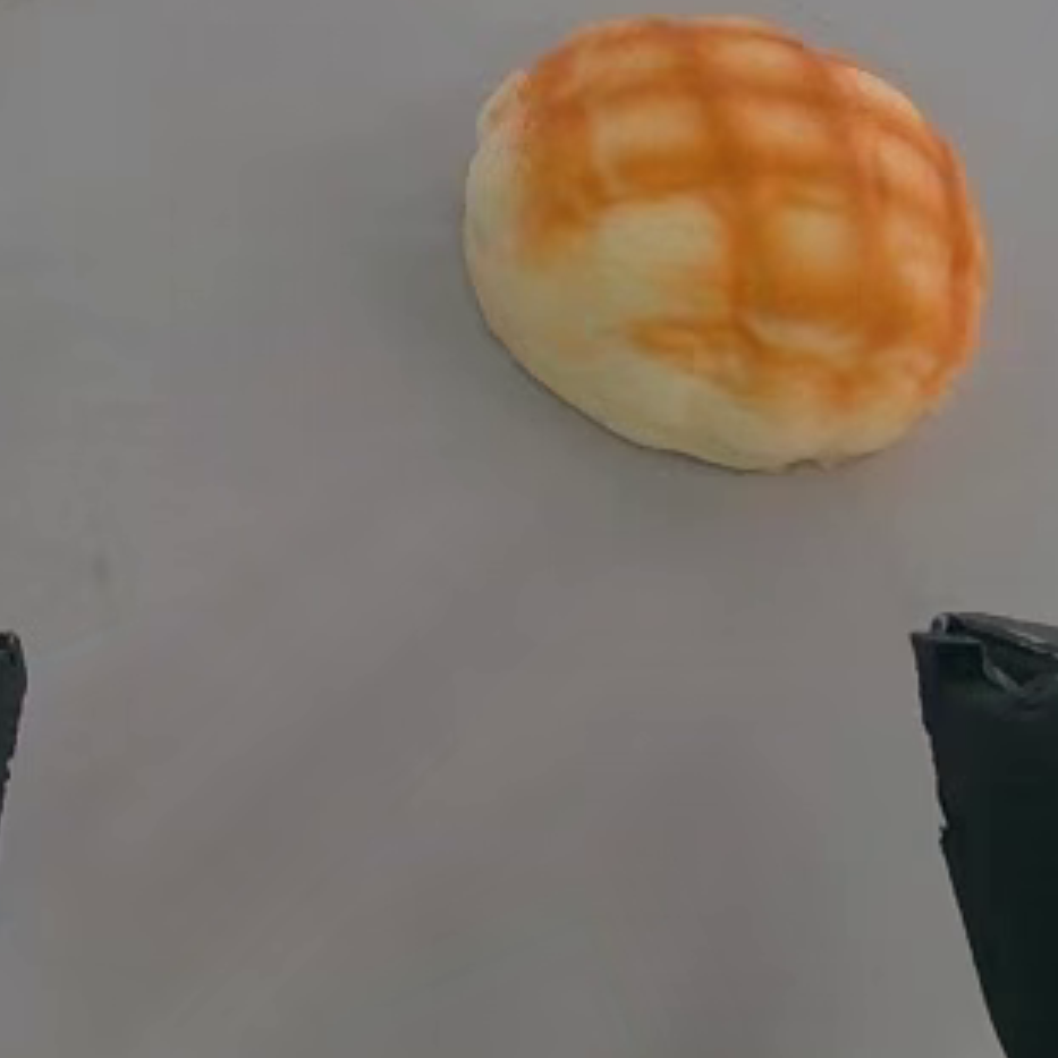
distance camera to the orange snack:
21 centimetres
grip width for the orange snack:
9 centimetres
